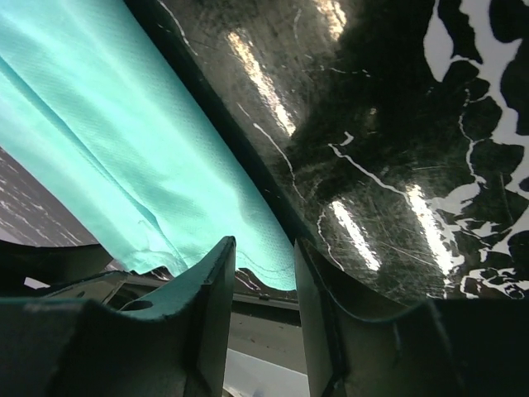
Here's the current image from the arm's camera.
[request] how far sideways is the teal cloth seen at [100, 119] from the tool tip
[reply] 8.6 cm left, roughly.
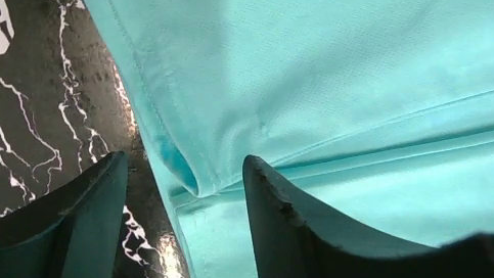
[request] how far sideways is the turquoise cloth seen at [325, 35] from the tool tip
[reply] 6.7 cm right, roughly.
